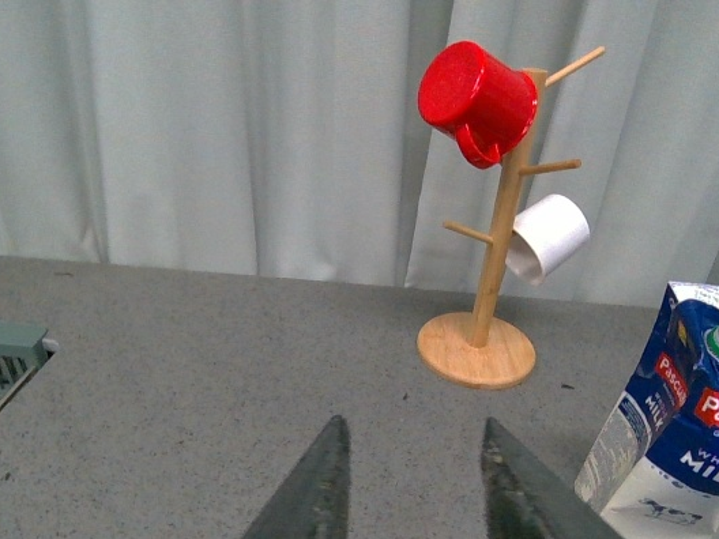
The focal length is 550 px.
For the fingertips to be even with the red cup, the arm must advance 0.353 metres.
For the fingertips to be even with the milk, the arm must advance 0.162 metres.
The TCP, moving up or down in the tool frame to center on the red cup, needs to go 0.020 metres up.
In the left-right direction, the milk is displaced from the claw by 0.181 metres to the right.
